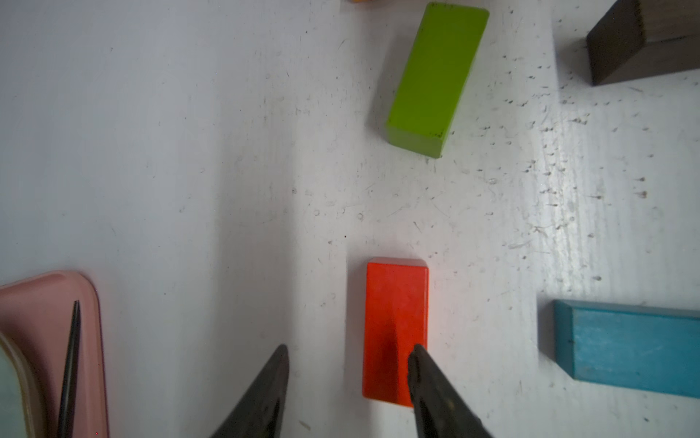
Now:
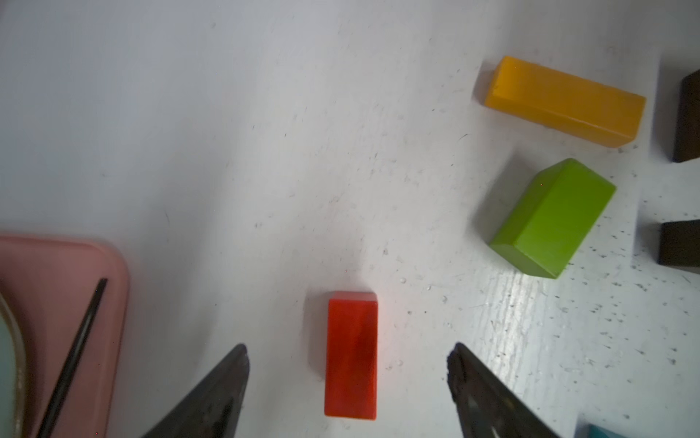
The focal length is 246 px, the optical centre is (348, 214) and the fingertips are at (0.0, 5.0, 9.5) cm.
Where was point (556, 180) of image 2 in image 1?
[419, 35]
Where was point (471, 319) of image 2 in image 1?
[393, 227]
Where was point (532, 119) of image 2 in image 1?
out of view
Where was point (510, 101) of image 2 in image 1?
out of view
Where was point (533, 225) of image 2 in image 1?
[402, 98]
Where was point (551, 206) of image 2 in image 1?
[419, 66]
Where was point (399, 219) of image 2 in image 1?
[300, 153]
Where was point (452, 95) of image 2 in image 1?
[322, 8]
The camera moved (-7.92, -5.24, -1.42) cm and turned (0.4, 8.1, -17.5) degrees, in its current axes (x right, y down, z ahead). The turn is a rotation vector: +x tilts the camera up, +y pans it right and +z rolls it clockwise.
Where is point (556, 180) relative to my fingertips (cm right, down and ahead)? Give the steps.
In image 1: (419, 35)
Lens distortion: small
Without the rotation = (419, 35) rotated by (-0.4, -8.1, 17.5) degrees = (430, 68)
Shift in x = 430 − 556 = -126 px
Pixels from centre = 430 − 348 = 82 px
Depth = (focal length × move right − pixels from centre × move ahead) ÷ shift = (246 × (-7.92) − 82 × (-1.42)) ÷ (-126) = (-1948.32 − (-116.44)) ÷ (-126) = -1831.88 ÷ (-126) = 14.5 cm
Right of the camera = (x − centre x) × depth ÷ focal length = (556 − 348) × 14.5 ÷ 246 = 12.3 cm
Down from the camera = (y − centre y) × depth ÷ focal length = (180 − 214) × 14.5 ÷ 246 = -2.0 cm
From the fingertips = (right, down, depth) − fingertips = (12.3, -2.0, 14.5) − (0.0, 5.0, 9.5) = (12.3, -7.0, 5.0) cm
Between the fingers? no
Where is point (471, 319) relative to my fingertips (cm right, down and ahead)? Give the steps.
In image 1: (393, 227)
Lens distortion: small
Without the rotation = (393, 227) rotated by (-0.4, -8.1, 17.5) degrees = (352, 236)
Shift in x = 352 − 471 = -119 px
Pixels from centre = 352 − 348 = 4 px
Depth = (focal length × move right − pixels from centre × move ahead) ÷ shift = (246 × (-7.92) − 4 × (-1.42)) ÷ (-119) = (-1948.32 − (-5.68)) ÷ (-119) = -1942.64 ÷ (-119) = 16.3 cm
Right of the camera ≈ 8.2 cm
Down from the camera ≈ 6.5 cm
From the fingertips = (right, down, depth) − fingertips = (8.2, 6.5, 16.3) − (0.0, 5.0, 9.5) = (8.2, 1.5, 6.8) cm
Between the fingers? no
